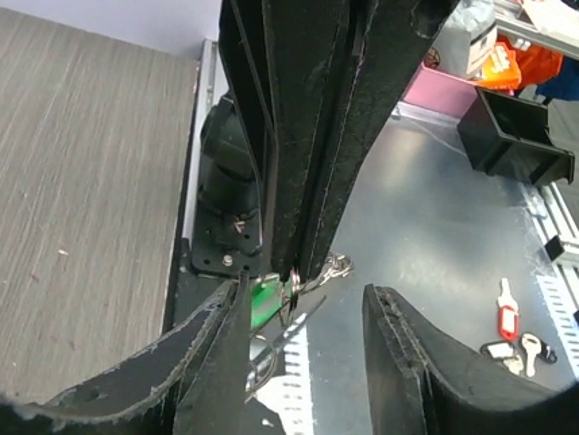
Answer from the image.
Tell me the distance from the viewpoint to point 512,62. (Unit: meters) 0.855 m
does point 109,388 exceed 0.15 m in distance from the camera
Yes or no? No
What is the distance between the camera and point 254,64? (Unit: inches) 5.6 in
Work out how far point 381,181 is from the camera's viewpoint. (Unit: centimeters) 70.9 cm
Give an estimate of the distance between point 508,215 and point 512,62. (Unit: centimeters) 27.6 cm
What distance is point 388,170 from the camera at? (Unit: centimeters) 72.6 cm
